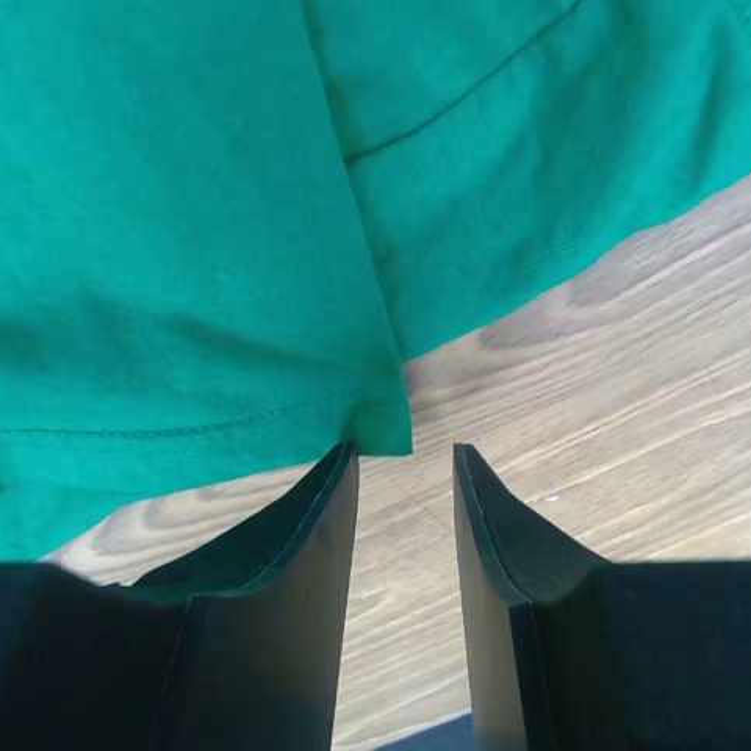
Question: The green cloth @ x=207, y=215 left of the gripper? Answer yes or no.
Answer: yes

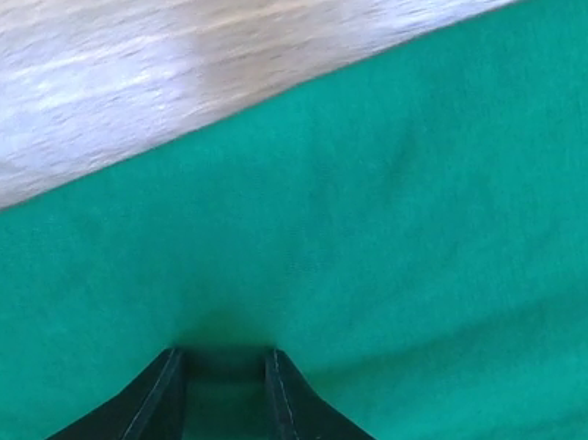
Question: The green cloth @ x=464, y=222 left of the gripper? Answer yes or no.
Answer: no

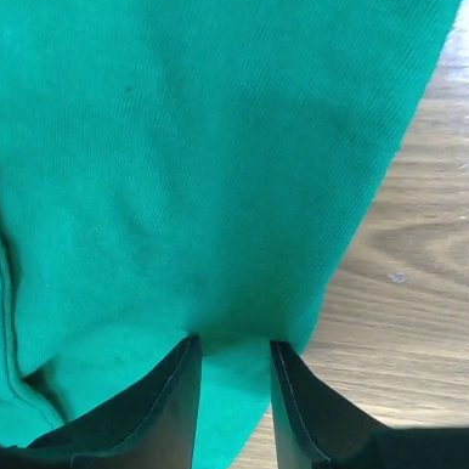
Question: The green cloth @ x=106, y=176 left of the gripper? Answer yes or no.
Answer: yes

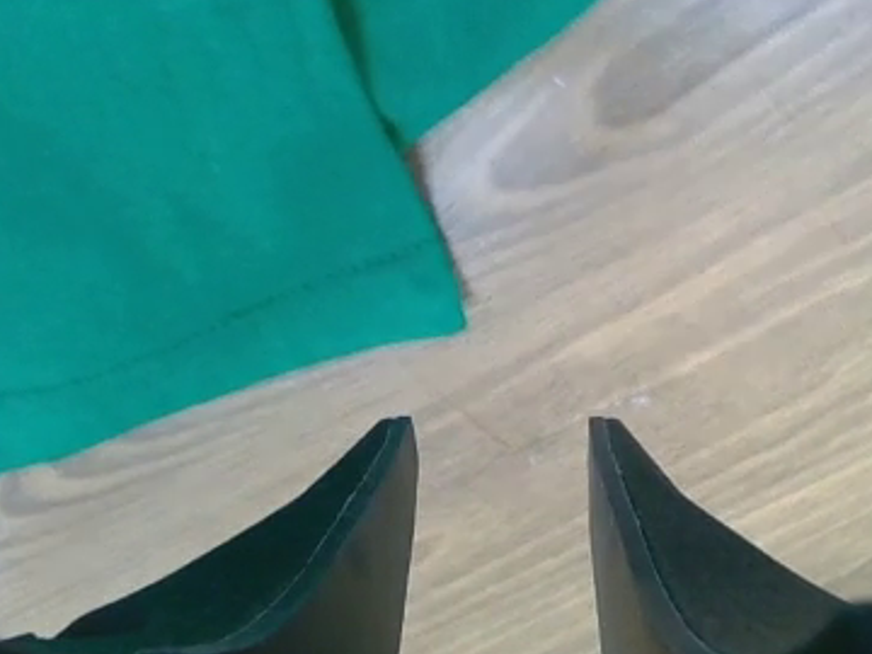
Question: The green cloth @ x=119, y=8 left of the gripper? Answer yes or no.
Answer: yes

